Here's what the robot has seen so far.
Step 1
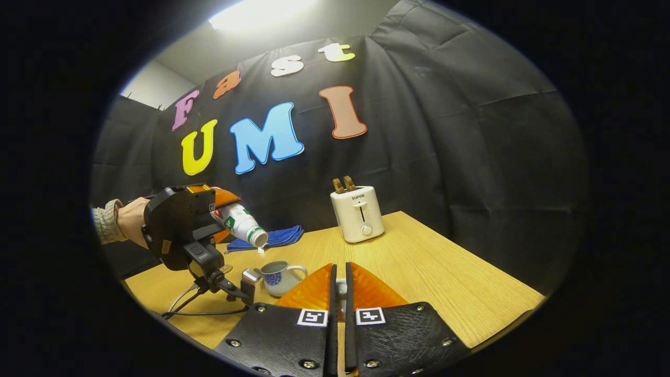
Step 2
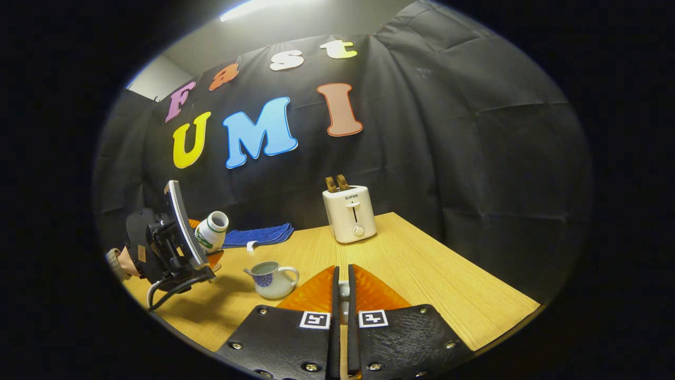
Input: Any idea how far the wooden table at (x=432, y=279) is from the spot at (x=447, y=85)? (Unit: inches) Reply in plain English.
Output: roughly 29.1 inches
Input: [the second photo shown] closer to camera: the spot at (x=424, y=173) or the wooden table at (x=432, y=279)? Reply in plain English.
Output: The wooden table at (x=432, y=279) is closest.
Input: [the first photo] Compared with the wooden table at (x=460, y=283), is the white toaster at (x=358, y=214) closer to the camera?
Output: no
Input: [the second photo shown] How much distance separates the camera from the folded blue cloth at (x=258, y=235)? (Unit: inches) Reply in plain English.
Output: 22.6 inches.
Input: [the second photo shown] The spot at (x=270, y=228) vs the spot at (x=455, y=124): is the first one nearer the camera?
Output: no
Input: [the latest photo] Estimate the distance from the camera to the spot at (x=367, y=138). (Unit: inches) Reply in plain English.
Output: About 26.5 inches from the camera.
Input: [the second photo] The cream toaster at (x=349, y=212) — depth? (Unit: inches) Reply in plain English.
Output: Roughly 17.1 inches.
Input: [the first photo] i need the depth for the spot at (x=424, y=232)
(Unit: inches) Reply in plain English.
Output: The depth is 15.2 inches.
